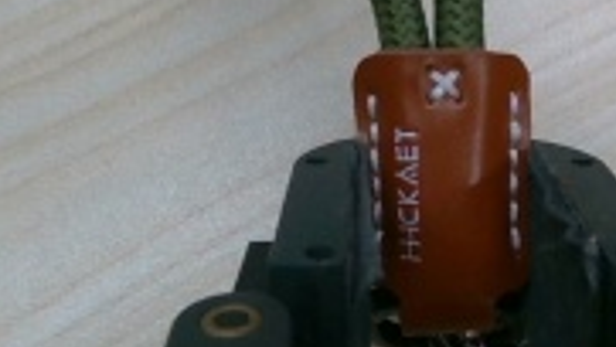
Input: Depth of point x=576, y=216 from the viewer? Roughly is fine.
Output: Looks like 8 cm.
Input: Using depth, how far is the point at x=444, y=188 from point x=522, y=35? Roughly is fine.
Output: Roughly 6 cm.
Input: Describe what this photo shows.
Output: A brown tab with white stitching and white lettering sits between the dark jaws of a gripper. Green braided cord comes out of the top of the tab. The surface behind is pale with a wood-like grain.
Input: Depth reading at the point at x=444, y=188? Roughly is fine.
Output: The point at x=444, y=188 sits about 9 cm away.
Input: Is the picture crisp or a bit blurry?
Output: A bit blurry
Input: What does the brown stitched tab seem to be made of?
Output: Leather or something like it
